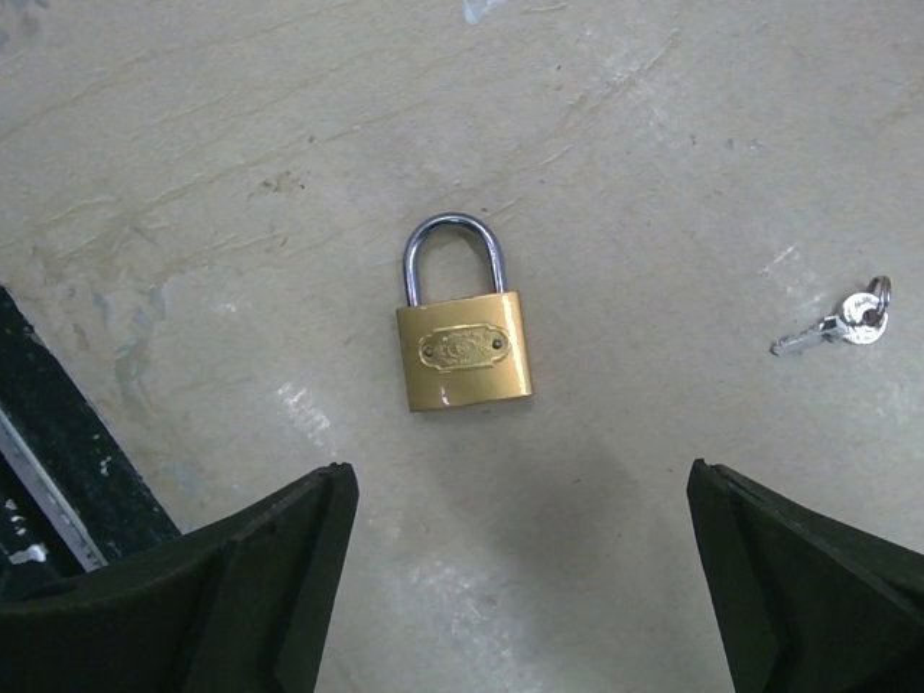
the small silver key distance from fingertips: 10.7 centimeters
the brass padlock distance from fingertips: 4.9 centimeters
